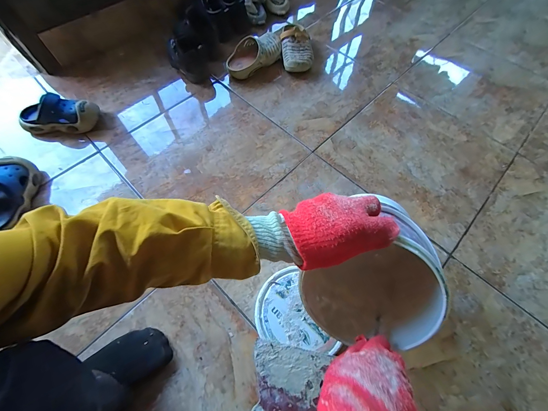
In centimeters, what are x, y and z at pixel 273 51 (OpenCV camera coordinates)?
(-0.3, -49.7, 79.6)

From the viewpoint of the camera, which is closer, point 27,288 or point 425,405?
point 27,288

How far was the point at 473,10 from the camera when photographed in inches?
40.42

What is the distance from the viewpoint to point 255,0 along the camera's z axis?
91.5cm

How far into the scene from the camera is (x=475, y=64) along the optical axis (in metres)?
0.847

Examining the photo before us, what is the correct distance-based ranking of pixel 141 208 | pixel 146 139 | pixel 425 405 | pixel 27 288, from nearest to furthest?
pixel 27 288
pixel 141 208
pixel 425 405
pixel 146 139

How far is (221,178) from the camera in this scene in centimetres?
62.2

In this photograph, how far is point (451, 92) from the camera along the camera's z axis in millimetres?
777

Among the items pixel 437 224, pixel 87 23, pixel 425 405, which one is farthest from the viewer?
pixel 87 23

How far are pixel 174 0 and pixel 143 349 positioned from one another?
107.4 cm

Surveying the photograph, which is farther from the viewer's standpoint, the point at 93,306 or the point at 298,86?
the point at 298,86

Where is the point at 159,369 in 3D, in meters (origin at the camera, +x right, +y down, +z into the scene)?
(-0.203, 0.290, 0.437)

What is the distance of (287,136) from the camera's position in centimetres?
69.0

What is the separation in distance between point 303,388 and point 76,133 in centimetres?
81.3

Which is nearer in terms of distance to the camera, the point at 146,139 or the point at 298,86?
the point at 146,139

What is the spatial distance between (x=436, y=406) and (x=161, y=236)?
1.761ft

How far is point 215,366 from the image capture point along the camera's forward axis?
447 mm

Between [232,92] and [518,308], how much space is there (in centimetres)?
88.6

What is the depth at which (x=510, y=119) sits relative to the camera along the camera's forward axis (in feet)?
2.429

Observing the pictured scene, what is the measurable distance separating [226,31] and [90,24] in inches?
16.65

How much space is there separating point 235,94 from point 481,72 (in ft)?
2.685

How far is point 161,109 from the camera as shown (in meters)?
0.733

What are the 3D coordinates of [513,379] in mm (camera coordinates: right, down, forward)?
(431, 313, 444)
